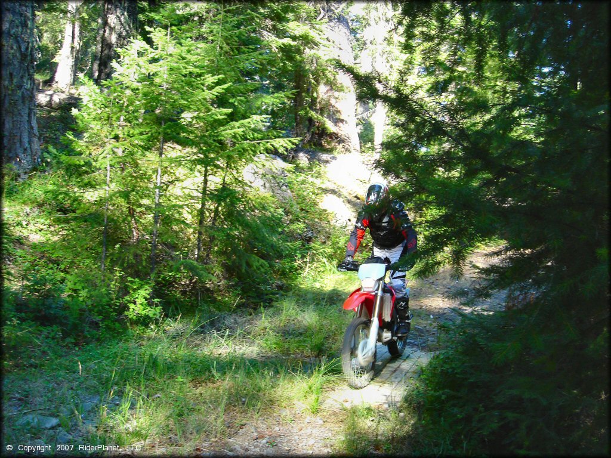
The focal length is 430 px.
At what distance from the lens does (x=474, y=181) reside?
9.98ft

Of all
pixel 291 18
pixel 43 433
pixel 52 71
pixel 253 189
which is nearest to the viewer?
pixel 43 433

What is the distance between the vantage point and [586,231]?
259cm

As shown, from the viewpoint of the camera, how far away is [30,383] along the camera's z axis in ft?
14.4

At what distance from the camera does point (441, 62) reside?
3.61m

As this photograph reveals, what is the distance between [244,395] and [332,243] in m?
6.72

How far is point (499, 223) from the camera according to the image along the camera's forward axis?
9.14ft

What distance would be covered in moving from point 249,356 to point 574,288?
3959mm

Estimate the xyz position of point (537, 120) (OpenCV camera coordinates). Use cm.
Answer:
(167, -78, 312)

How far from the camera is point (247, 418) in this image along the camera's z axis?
4184 mm

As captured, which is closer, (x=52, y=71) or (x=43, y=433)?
(x=43, y=433)

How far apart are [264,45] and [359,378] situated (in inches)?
335

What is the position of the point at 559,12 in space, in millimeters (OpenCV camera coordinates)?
(1798, -1528, 3064)

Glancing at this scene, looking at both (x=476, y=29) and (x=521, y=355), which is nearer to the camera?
(x=521, y=355)

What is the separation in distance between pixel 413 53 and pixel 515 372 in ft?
9.19

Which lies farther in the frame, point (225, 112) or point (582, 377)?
point (225, 112)

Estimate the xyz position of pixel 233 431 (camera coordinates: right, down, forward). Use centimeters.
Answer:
(-66, 186, 398)

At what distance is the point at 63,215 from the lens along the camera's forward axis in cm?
636

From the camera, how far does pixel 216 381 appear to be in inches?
187

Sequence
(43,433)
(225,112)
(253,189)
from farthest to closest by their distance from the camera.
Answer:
(253,189)
(225,112)
(43,433)

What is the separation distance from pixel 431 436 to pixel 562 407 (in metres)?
1.33

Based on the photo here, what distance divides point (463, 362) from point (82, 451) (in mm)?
3252

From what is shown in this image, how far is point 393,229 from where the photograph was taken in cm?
547
